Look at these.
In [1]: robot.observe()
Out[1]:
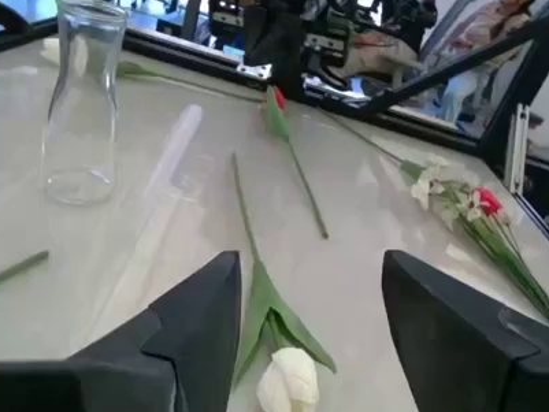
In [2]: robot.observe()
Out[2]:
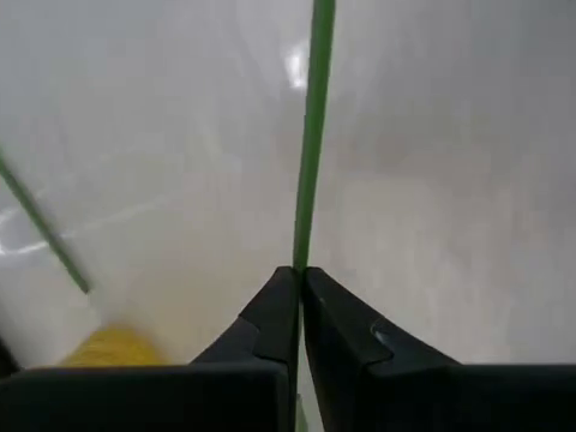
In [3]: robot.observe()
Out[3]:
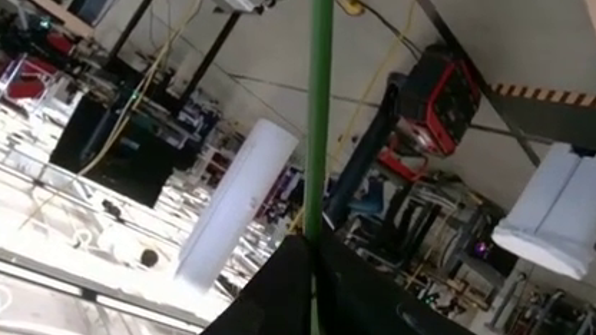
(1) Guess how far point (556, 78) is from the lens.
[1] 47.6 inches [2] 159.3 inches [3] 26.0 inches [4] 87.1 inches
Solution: 4
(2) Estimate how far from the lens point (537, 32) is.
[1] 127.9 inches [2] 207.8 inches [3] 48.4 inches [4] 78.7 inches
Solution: 4
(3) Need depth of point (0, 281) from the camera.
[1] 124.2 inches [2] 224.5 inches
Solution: 1
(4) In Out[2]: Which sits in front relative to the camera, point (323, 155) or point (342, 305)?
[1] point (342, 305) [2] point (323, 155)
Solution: 1
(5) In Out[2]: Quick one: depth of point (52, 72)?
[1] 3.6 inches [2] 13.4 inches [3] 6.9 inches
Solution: 3
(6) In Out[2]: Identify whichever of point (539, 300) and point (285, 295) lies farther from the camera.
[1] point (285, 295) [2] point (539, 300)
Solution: 2
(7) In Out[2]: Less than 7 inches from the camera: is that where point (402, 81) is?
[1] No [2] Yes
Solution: 2
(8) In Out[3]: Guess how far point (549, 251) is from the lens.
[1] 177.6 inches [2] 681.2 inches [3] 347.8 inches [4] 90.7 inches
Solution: 4
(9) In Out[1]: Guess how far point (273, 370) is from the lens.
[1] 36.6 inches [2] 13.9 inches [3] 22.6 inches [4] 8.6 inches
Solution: 4
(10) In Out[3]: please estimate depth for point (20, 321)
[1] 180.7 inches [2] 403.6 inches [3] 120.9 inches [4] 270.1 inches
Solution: 3
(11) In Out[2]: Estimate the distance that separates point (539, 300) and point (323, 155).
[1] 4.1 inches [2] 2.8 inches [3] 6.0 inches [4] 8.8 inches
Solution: 1
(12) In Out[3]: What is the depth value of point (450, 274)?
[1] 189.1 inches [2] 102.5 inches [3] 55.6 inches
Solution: 1
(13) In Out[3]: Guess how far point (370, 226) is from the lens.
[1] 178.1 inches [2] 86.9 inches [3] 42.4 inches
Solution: 1
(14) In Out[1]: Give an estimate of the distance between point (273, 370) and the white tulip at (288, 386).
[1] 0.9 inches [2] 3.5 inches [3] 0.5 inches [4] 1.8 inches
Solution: 3
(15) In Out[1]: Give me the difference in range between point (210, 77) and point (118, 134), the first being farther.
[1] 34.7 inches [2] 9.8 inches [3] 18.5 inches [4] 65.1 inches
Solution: 2
